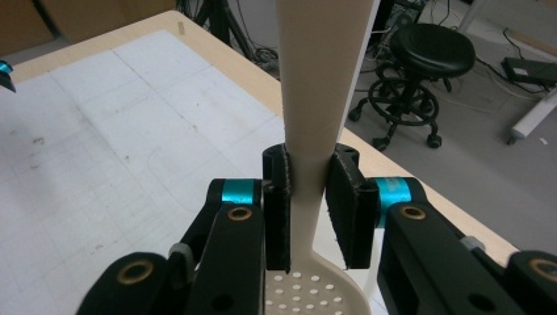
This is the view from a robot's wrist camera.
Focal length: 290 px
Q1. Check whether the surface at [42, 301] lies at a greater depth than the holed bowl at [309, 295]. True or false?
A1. True.

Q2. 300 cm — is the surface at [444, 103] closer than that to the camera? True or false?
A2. True.

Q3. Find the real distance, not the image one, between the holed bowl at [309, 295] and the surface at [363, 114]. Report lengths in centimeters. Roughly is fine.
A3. 141

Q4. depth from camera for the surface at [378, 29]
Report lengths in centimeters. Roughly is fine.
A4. 158

